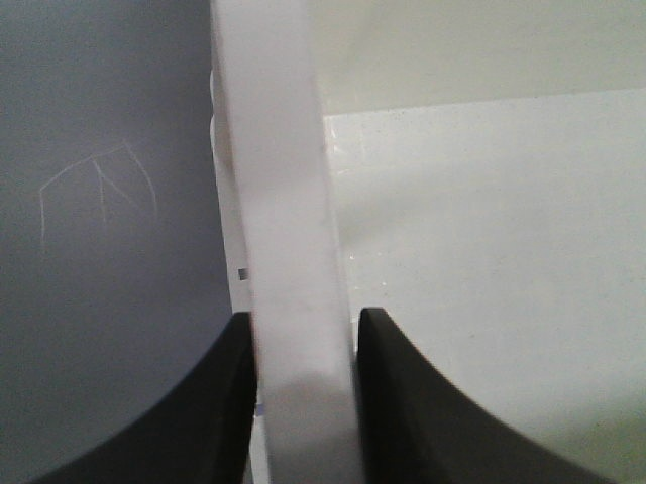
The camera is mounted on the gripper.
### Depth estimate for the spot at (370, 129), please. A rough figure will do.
The distance from the camera to the spot at (370, 129) is 30 centimeters.

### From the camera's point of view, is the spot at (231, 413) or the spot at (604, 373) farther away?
For the spot at (604, 373) versus the spot at (231, 413), the deeper object is the spot at (604, 373).

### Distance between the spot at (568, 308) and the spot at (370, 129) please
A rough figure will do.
The real-world distance between the spot at (568, 308) and the spot at (370, 129) is approximately 16 centimeters.

